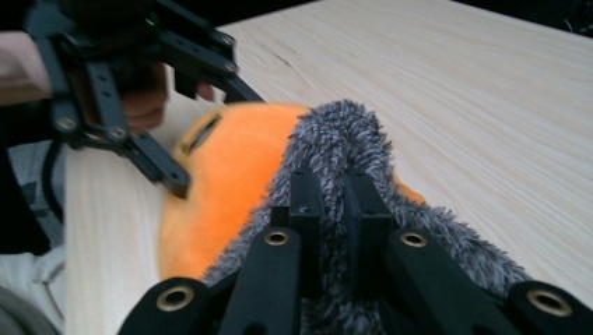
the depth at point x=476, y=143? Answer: About 10.3 in.
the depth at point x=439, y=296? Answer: About 2.0 in.
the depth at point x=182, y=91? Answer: About 8.7 in.
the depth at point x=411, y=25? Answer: About 17.9 in.
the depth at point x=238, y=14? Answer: About 24.1 in.
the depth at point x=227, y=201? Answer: About 5.4 in.
